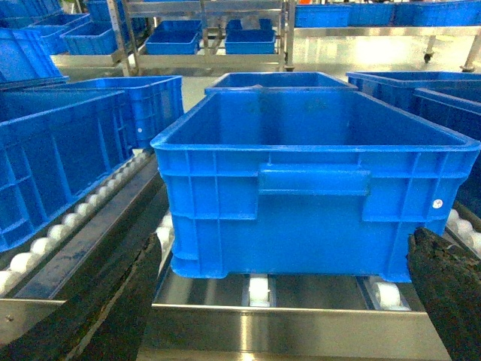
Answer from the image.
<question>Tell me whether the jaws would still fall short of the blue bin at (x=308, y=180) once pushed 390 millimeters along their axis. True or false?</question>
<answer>False</answer>
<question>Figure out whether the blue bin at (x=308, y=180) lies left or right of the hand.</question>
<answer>Right</answer>
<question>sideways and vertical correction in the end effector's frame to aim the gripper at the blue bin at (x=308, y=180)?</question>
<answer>Right: 44 millimeters and down: 63 millimeters</answer>
